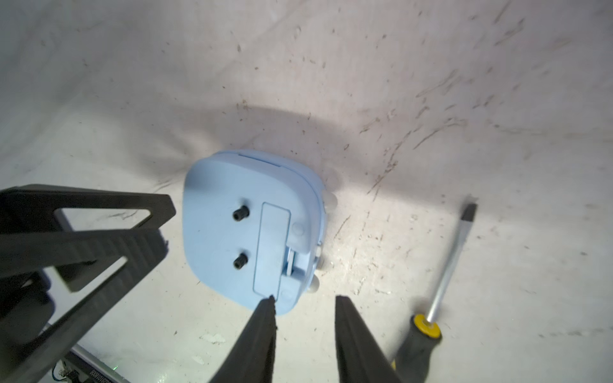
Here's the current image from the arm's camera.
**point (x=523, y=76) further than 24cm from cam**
No.

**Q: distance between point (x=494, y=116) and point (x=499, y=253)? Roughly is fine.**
7cm.

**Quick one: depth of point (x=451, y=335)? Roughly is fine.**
14cm.

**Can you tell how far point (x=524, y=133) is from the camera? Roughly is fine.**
10cm.

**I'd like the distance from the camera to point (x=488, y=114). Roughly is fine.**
11cm.

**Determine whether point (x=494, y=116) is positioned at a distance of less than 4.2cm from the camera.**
No.

